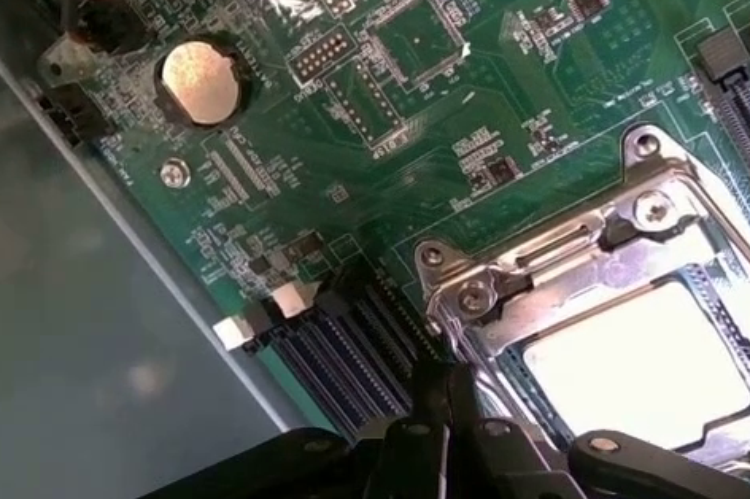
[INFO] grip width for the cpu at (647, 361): 0.042 m
